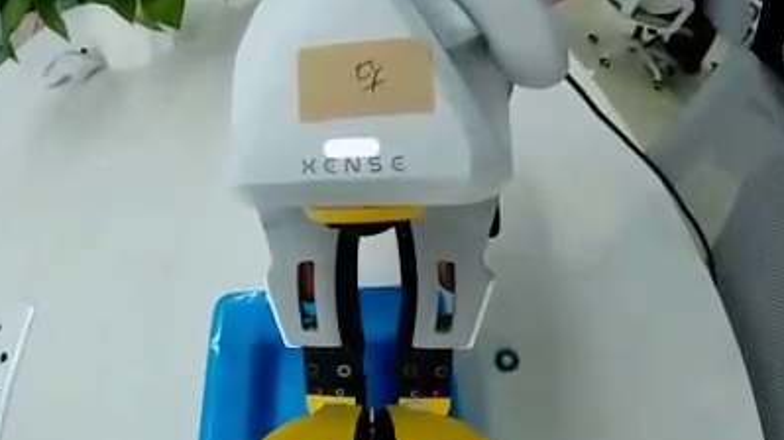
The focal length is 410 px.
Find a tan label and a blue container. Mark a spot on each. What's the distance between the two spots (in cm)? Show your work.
Tan label: pixel (356, 79), depth ≈ 7.5 cm
Blue container: pixel (256, 384), depth ≈ 22.6 cm
Offset in the image plane ≈ 14.0 cm
Depth offset = 22.6 - 7.5 = 15.1 cm
Total distance = √(offset in the image plane² + depth offset²) = √(14.0² + 15.1²) = 20.6 cm
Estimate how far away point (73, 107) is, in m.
0.459
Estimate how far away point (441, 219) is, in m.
0.140
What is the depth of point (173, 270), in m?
0.285
